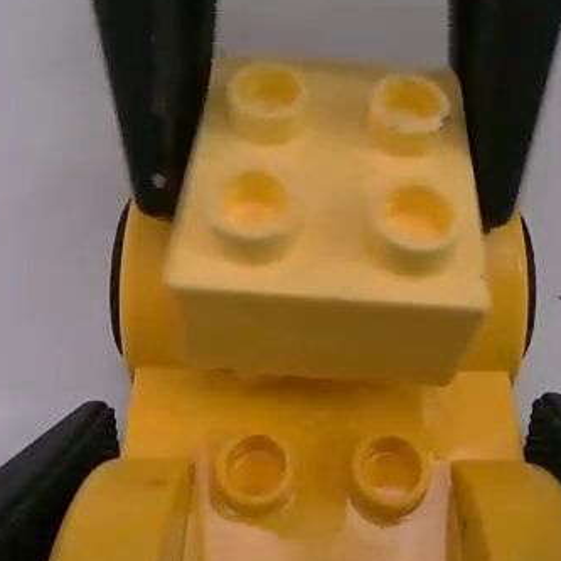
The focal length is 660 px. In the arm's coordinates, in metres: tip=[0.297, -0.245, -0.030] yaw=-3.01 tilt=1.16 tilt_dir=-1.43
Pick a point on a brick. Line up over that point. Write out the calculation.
Brick: pixel (332, 243)
Going straight down, the gripper lands at: (322, 437)
Offset right in the image ≈ 0.002 m
Offset up in the image ≈ 0.007 m
Image right, in the arm's axes = (cos(yaw), sin(yaw)) = (cos(-3.01), sin(-3.01)) = (-0.991, -0.131)
Image up, in the arm's axes = (-sin(yaw), cos(yaw)) = (0.131, -0.991)
Move = offset right × image right + offset up × image up = 0.002 × (-0.991, -0.131) + 0.007 × (0.131, -0.991) = (-0.001, -0.007) m
Goal = tip + move = (0.297, -0.245) + (-0.001, -0.007) = (0.296, -0.252) m
Length of the move = √((-0.001)² + (-0.007)²) = 0.007 m
Lined up before the move (within 0.02 m)? 0.007 < 0.02, so yes
